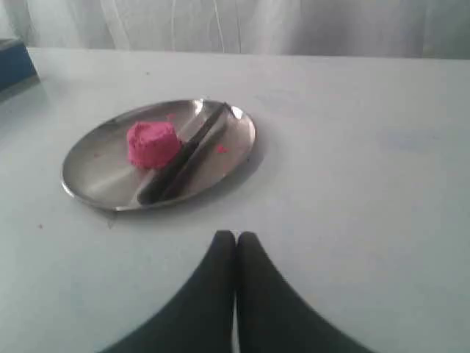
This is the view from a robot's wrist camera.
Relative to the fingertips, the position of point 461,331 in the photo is lower.
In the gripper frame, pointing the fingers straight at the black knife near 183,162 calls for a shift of 5.9 cm to the left and 9.0 cm down.
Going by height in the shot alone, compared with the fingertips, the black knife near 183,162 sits higher.
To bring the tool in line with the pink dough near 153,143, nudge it left.
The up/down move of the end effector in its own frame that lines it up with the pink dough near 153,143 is 6.4 cm down.
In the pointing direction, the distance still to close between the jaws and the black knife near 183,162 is 32.5 cm.
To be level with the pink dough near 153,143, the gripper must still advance 32.2 cm.
